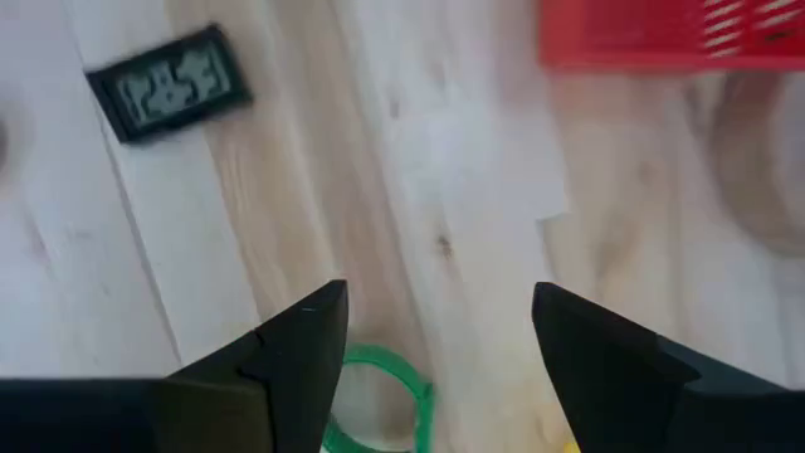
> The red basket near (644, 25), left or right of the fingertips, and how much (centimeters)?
right by 11.4
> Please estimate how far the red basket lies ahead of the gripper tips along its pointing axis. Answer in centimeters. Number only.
13.7
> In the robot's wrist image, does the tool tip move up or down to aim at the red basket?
up
